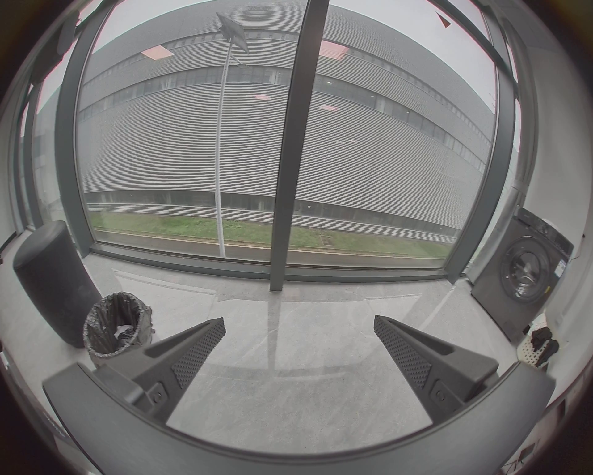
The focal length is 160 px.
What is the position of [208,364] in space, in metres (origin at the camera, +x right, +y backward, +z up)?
(-0.309, -0.431, -0.445)

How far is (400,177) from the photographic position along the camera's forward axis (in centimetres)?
72.4

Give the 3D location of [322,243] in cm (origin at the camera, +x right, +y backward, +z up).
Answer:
(15.0, -88.1, -2.8)

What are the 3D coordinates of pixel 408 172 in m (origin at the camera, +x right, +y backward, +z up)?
(0.602, -0.709, 0.350)

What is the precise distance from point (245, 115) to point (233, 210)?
43.0cm

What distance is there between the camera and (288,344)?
0.563m

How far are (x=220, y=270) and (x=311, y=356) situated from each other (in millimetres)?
607

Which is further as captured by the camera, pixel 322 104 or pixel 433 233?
pixel 433 233

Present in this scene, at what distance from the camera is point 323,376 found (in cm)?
46.0

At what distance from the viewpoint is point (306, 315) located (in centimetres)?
69.5

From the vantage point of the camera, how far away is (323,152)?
0.648m

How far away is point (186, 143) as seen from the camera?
56.2 cm

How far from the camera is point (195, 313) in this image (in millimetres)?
593

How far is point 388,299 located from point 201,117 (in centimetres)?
132.5

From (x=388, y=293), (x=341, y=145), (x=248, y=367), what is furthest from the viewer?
(x=388, y=293)

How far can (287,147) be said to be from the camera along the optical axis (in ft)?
1.588

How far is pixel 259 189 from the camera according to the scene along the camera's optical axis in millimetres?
710

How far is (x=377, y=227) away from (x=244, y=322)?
0.845 meters

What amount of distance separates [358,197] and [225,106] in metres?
0.744

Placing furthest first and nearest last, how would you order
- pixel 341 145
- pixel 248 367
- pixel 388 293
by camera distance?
pixel 388 293
pixel 341 145
pixel 248 367

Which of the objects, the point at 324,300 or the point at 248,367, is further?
the point at 324,300

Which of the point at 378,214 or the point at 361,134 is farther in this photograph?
the point at 378,214

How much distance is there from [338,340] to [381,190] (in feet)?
2.442
